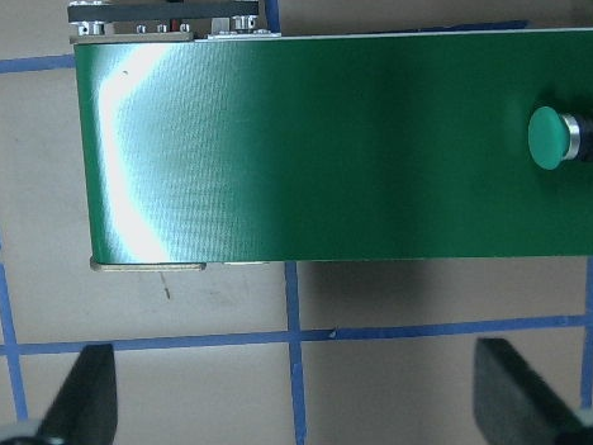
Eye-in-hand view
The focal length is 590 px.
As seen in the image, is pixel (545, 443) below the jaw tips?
Yes.

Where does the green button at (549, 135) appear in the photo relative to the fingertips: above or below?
In the photo, the green button at (549, 135) is above the fingertips.

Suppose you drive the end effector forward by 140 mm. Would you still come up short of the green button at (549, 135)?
yes

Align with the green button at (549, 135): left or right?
Going by the photo, right.

